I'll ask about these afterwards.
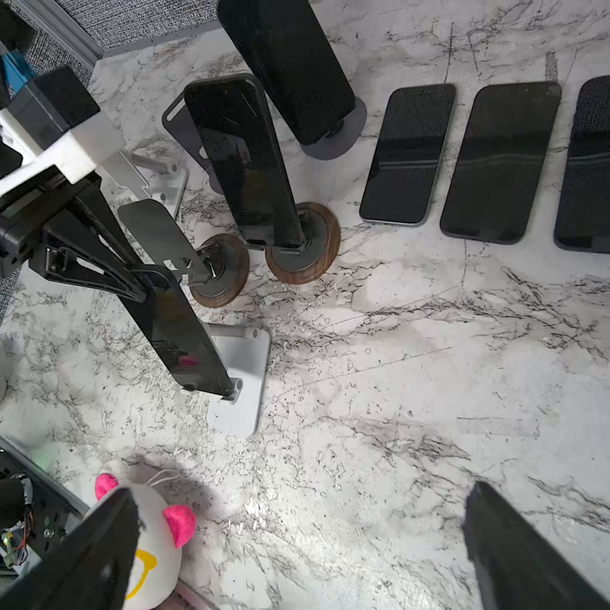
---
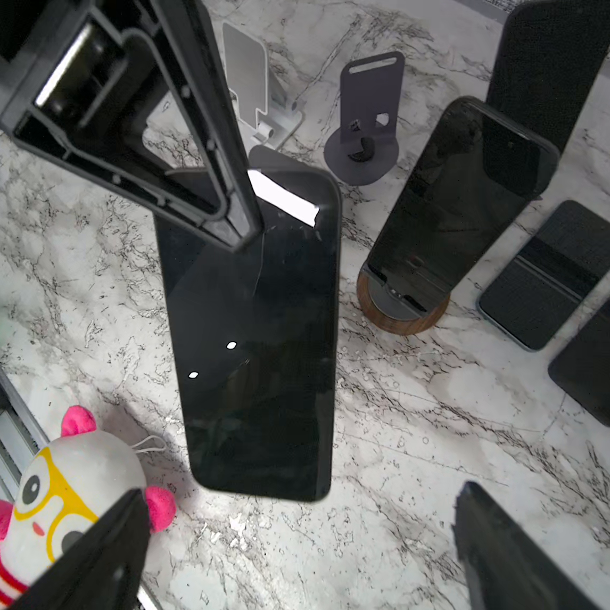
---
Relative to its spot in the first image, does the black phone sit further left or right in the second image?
right
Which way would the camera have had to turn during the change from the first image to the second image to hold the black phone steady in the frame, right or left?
right
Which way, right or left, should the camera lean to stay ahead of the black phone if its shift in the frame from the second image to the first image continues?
left
